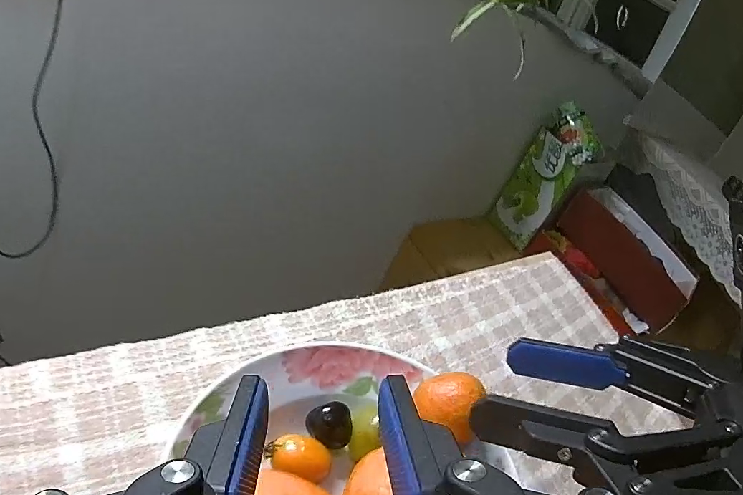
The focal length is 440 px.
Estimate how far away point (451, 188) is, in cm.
78.1
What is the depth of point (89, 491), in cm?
17.2
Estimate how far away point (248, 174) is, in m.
0.543
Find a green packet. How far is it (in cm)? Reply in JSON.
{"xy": [546, 170], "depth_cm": 77.1}
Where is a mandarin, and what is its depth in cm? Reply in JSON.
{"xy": [448, 400], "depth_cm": 19.6}
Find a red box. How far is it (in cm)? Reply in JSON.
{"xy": [625, 256], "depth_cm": 70.1}
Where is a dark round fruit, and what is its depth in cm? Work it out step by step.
Pixel: (332, 423)
Endpoints: (306, 428), (352, 423)
Size in the image = √((352 - 306)² + (428 - 423)²) = 46 px
Real size ≈ 2.2 cm
Distance from the camera = focal length × real size / size in the image = 440 × 2.2 / 46 = 21.0 cm
